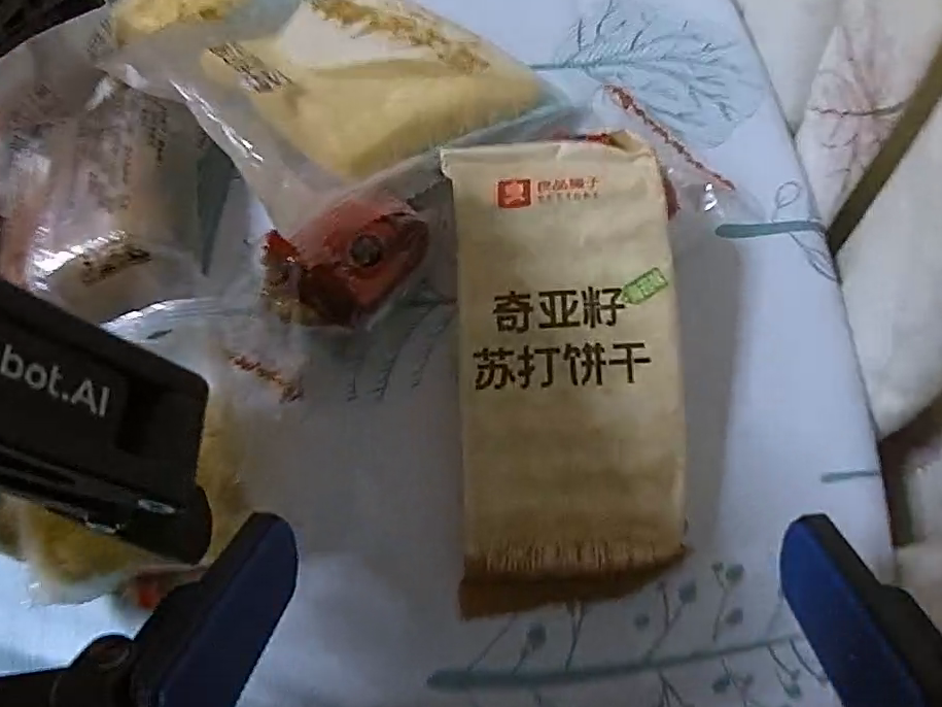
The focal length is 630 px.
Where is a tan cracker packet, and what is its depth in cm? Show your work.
Location: (573, 392)
Edges: (555, 143), (579, 575)
Span in the image = √((579 - 555)² + (575 - 143)²) = 433 px
Actual span ≈ 11.8 cm
Distance = focal length · actual span / span in the image = 630 · 11.8 / 433 = 17.2 cm
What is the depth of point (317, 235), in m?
0.16
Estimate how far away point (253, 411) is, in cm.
18.7
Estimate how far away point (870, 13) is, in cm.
15.0
